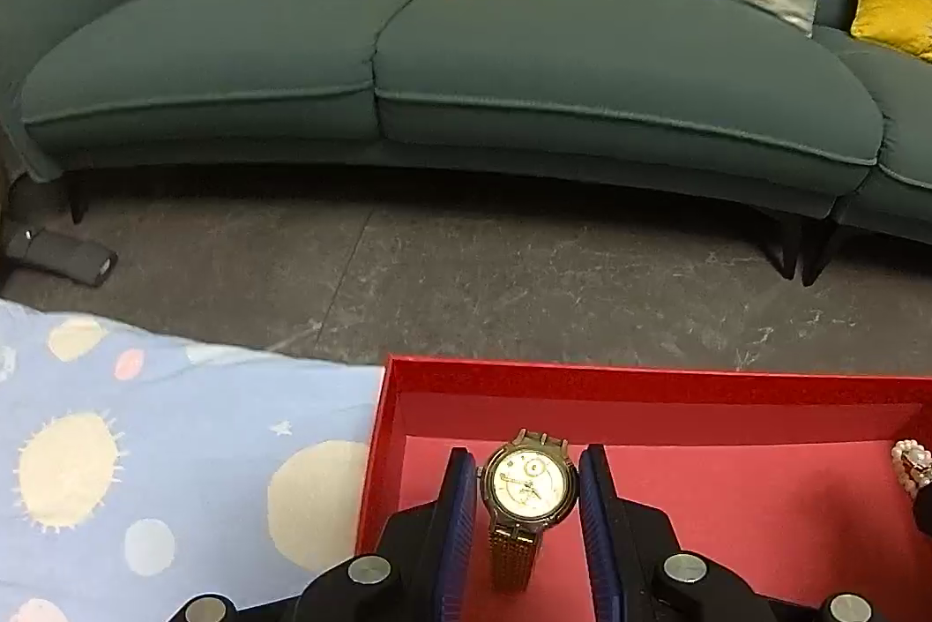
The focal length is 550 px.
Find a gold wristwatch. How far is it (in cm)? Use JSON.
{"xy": [526, 480], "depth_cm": 10.9}
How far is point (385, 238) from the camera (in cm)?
88.3
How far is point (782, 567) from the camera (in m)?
0.185
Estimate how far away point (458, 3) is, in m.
0.652
